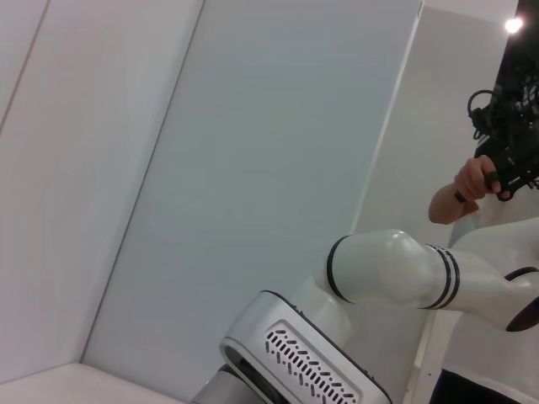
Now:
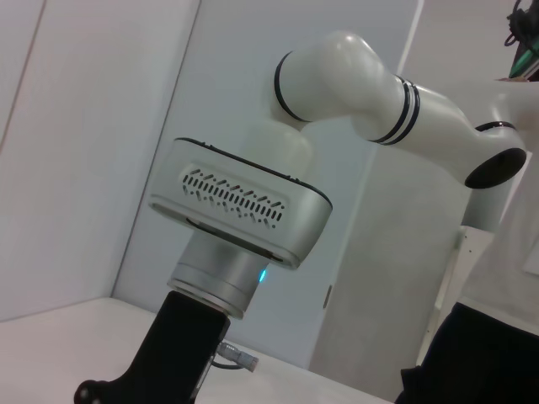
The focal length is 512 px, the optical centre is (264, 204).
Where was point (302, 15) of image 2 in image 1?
[288, 76]
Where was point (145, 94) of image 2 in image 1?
[127, 150]
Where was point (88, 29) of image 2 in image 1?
[73, 85]
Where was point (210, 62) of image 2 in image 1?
[194, 119]
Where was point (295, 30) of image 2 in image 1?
[280, 91]
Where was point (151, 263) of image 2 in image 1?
[125, 326]
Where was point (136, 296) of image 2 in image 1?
[108, 361]
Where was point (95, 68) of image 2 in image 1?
[78, 124]
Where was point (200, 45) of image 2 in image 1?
[185, 102]
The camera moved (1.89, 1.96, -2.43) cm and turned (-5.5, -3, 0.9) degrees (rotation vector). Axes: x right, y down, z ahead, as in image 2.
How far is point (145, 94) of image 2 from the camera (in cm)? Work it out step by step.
In image 1: (127, 150)
Lens distortion: small
With the camera's turn undone = (127, 150) rotated by (5.5, 3, -0.9) degrees = (152, 103)
Disparity in y = 103 - 94 = 9 px, too small to triangulate
Estimated depth ≈ 90.6 cm
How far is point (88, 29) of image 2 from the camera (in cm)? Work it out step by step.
In image 1: (73, 85)
Lens distortion: small
With the camera's turn undone = (73, 85) rotated by (5.5, 3, -0.9) degrees = (96, 37)
Disparity in x = 96 - 88 = 8 px, too small to triangulate
Estimated depth ≈ 71.0 cm
